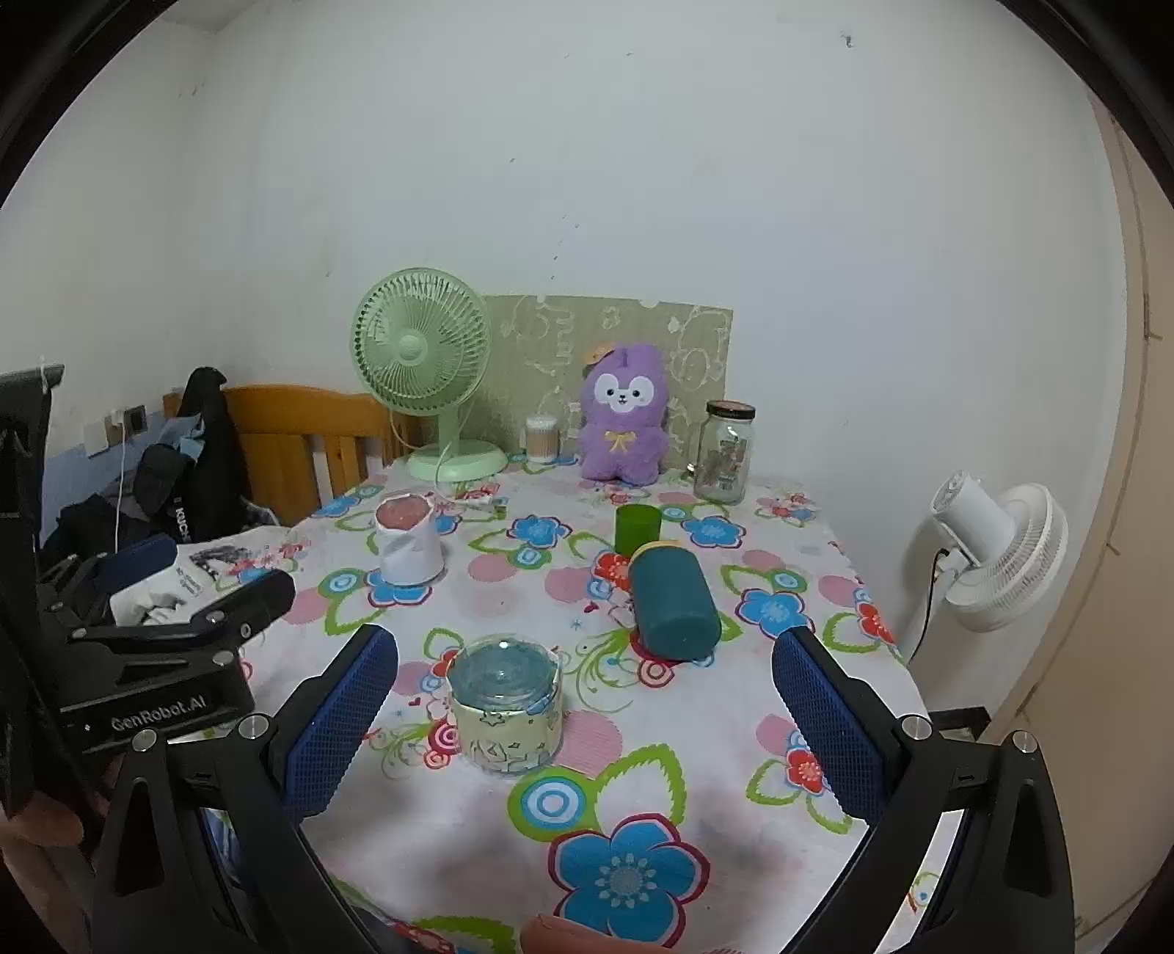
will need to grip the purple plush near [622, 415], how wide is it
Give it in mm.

131 mm wide.

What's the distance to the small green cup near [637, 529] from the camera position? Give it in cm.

48 cm, roughly.

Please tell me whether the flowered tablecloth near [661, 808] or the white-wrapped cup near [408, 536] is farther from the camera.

the white-wrapped cup

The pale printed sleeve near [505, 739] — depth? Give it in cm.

Roughly 22 cm.

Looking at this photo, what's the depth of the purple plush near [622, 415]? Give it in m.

0.67 m, roughly.

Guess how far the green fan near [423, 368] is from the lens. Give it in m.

Roughly 0.57 m.

